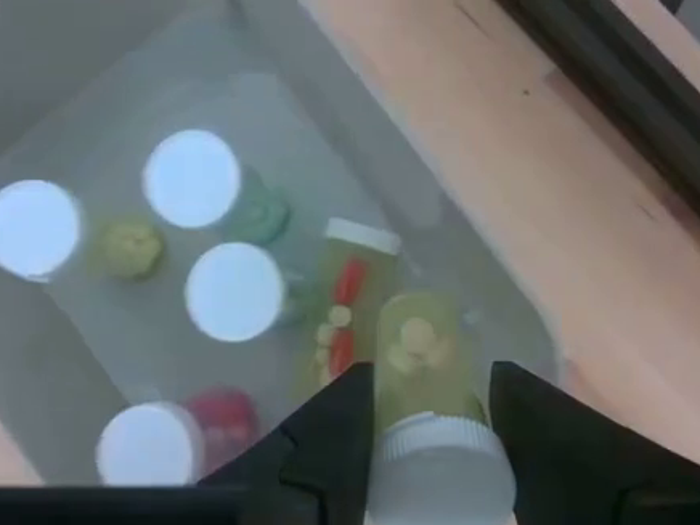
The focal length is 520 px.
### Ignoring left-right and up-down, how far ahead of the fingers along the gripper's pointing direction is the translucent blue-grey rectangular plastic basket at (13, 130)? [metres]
The translucent blue-grey rectangular plastic basket at (13, 130): 0.113 metres.

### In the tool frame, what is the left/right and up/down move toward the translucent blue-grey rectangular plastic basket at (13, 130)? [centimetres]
The sideways and vertical offset from the gripper's axis to the translucent blue-grey rectangular plastic basket at (13, 130) is 15.4 centimetres left and 4.4 centimetres up.

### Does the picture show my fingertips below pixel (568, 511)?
No.

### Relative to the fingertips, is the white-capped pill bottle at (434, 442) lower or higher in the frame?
In the frame, the white-capped pill bottle at (434, 442) appears lower than the fingertips.

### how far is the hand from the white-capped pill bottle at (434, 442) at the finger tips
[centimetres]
About 3.0 centimetres.

